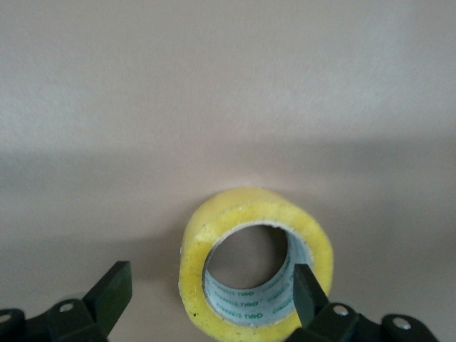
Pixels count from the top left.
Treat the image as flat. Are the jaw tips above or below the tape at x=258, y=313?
The jaw tips appear above the tape at x=258, y=313 in the image.
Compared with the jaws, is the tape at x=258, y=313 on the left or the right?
Relative to my fingers, the tape at x=258, y=313 is on my right.
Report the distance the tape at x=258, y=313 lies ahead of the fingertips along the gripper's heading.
For the fingertips to be even with the tape at x=258, y=313, the arm must advance 3 cm.
